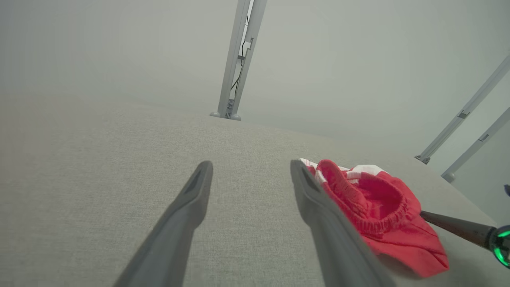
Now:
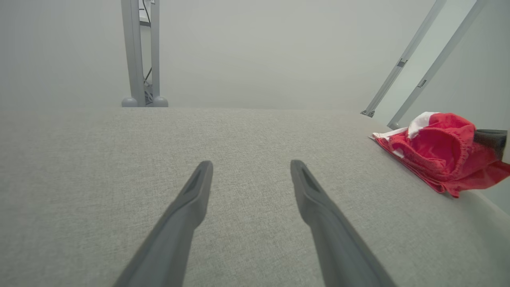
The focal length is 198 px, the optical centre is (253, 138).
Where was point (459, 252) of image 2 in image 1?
[466, 270]
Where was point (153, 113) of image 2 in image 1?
[243, 123]
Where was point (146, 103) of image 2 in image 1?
[225, 117]
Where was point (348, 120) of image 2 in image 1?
[393, 157]
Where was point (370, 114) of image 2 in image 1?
[425, 161]
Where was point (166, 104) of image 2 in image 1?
[240, 119]
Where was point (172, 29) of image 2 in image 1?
[258, 66]
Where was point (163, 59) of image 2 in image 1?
[246, 86]
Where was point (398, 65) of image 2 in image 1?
[459, 116]
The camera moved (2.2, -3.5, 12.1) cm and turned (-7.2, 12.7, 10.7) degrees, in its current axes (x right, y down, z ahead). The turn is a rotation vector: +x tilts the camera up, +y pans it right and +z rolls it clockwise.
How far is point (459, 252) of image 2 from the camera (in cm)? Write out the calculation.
Match in image 1: (466, 270)
Lens distortion: too large to triangulate
Depth ≈ 21.0 cm
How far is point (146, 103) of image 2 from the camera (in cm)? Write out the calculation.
Match in image 1: (225, 117)
Lens distortion: small
With the camera's turn undone = (225, 117) rotated by (7.2, -12.7, -10.7) degrees = (171, 100)
Parallax in x = 171 - 146 = 25 px
Pixels from centre = 171 - 253 = -82 px
Depth = (focal length × move right - pixels from centre × move ahead) / parallax = (198 × 2.2 - (-82) × 12.1) / 25 = (435.6 - (-992.2)) / 25 = 1427.8 / 25 = 57.1 cm
